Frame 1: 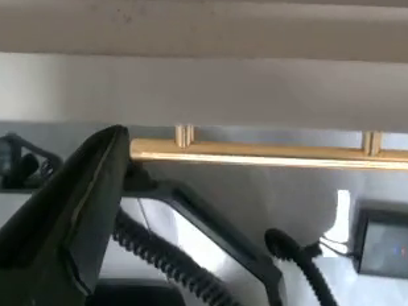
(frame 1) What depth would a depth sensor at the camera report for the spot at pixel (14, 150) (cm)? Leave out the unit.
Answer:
48.2
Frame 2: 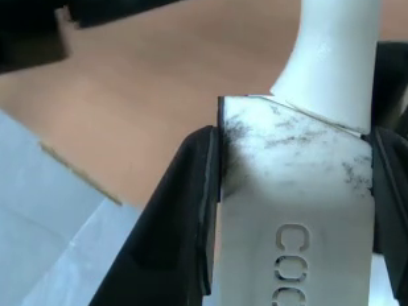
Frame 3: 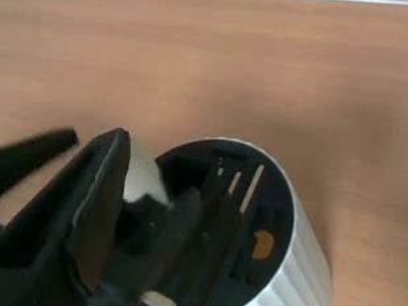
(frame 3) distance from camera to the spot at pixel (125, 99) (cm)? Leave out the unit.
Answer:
76.6
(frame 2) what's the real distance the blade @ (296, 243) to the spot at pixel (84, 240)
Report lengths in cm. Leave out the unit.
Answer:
149.8
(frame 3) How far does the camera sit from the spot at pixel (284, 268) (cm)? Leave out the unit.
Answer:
30.2
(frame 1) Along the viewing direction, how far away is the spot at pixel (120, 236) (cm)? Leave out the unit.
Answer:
43.5
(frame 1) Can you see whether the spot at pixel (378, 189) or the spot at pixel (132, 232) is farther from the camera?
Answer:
spot at pixel (378, 189)
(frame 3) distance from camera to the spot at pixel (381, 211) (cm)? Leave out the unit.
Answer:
50.2
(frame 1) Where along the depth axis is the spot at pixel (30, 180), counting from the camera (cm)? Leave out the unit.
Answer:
48.4
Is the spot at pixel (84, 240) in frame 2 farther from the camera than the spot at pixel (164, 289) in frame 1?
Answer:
Yes
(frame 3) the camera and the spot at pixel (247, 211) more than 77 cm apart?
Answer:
No
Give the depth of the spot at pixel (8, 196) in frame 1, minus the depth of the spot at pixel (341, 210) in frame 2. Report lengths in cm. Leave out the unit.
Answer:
33.9
